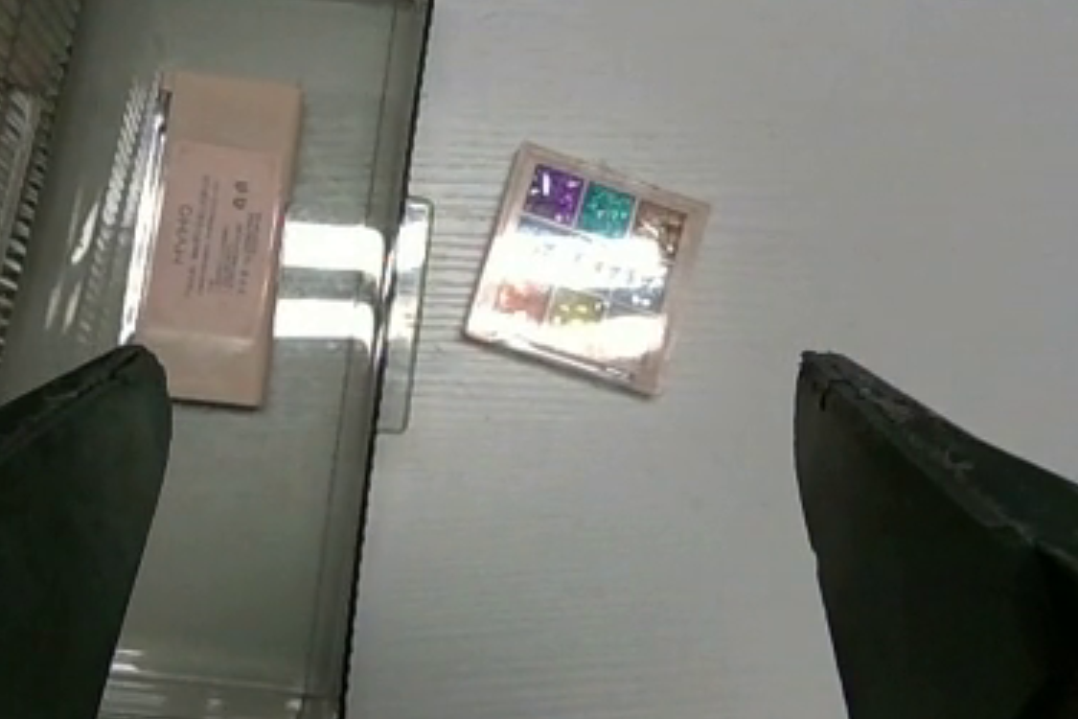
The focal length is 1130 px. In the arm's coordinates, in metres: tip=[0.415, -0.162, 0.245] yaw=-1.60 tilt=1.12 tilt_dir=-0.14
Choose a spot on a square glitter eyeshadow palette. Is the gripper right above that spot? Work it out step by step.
Square glitter eyeshadow palette: at (584, 274)
Spot straight below the gripper: (354, 449)
Gap right in the picture ≈ 0.077 m
Gap up in the picture ≈ 0.060 m
Picture right, in the arm's axes = (cos(yaw), sin(yaw)) = (cos(-1.60), sin(-1.60)) = (-0.029, -1.000)
Picture up, in the arm's axes = (-sin(yaw), cos(yaw)) = (1.000, -0.029)
Move = gap right * picture right + gap up * picture up = 0.077 * (-0.029, -1.000) + 0.060 * (1.000, -0.029) = (0.058, -0.079) m
New position = tip + move = (0.415, -0.162) + (0.058, -0.079) = (0.473, -0.241) m
Distance to move = sqrt(0.058^2 + (-0.079)^2) = 0.098 m
Lined up (within 0.02 m)? 0.098 >= 0.02, so no
